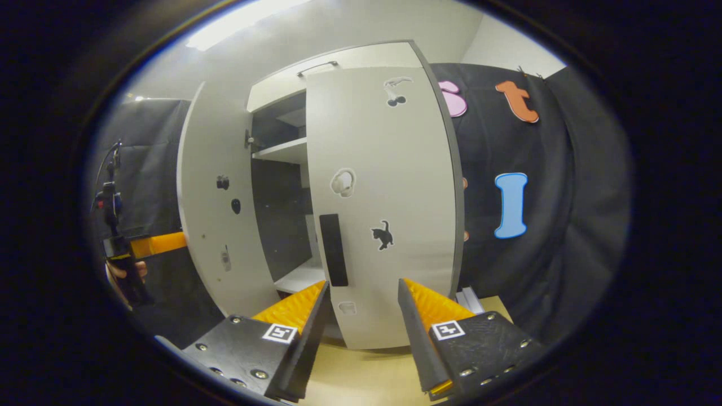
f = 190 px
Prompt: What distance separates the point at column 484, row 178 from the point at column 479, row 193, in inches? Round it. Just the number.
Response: 3

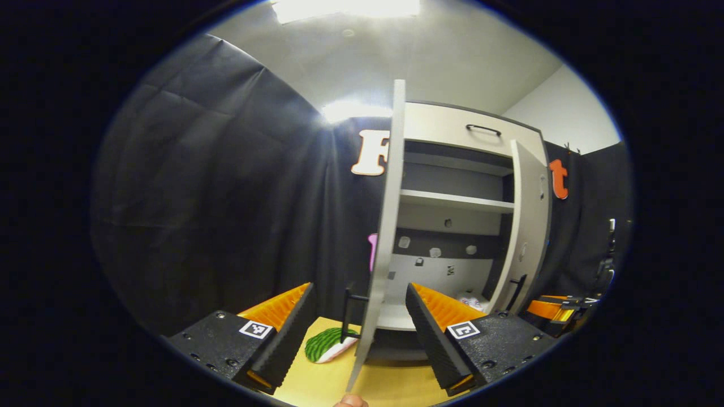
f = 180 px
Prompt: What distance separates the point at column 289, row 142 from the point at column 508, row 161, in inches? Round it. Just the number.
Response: 32

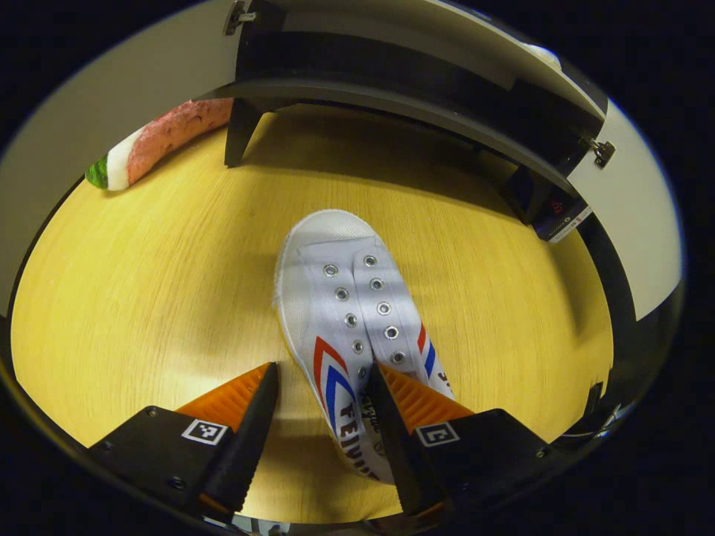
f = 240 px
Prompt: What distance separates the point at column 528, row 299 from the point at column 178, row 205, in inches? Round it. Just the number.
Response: 17

